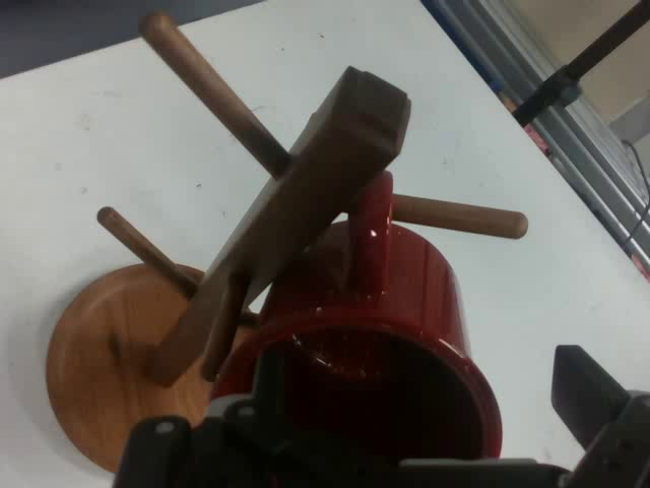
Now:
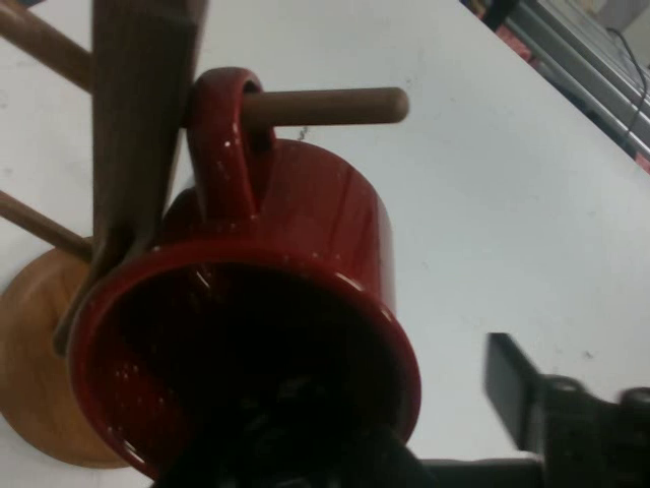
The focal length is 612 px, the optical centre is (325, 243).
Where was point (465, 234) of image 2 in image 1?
[480, 311]
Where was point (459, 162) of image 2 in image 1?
[482, 243]
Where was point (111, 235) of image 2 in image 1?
[235, 280]
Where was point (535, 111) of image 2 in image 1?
[553, 207]
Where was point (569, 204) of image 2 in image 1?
[574, 298]
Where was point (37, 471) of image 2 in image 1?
[75, 474]
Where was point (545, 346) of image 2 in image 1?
[541, 427]
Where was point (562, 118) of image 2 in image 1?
[576, 217]
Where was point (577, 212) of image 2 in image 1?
[581, 307]
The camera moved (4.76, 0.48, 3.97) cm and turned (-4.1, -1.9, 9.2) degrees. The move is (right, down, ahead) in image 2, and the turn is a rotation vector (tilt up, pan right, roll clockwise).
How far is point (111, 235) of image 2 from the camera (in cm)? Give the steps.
Match in image 1: (235, 280)
Lens distortion: small
Corrected for the turn = (235, 280) rotated by (4.1, 1.9, -9.2) degrees = (259, 248)
Disparity in x = 259 - 111 = 148 px
Pixels from centre = 259 - 325 = -66 px
Depth = (focal length · move right - pixels from centre · move ahead) / disparity = (612 · 4.76 - (-66) · 3.97) / 148 = (2913.12 - (-262.02)) / 148 = 3175.14 / 148 = 21.5 cm
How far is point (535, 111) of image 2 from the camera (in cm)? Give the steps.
Match in image 1: (553, 207)
Lens distortion: small
Corrected for the turn = (553, 207) rotated by (4.1, 1.9, -9.2) degrees = (566, 124)
Disparity in x = 566 - 535 = 31 px
Pixels from centre = 566 - 325 = 241 px
Depth = (focal length · move right - pixels from centre · move ahead) / disparity = (612 · 4.76 - 241 · 3.97) / 31 = (2913.12 - 956.77) / 31 = 1956.35 / 31 = 63.1 cm
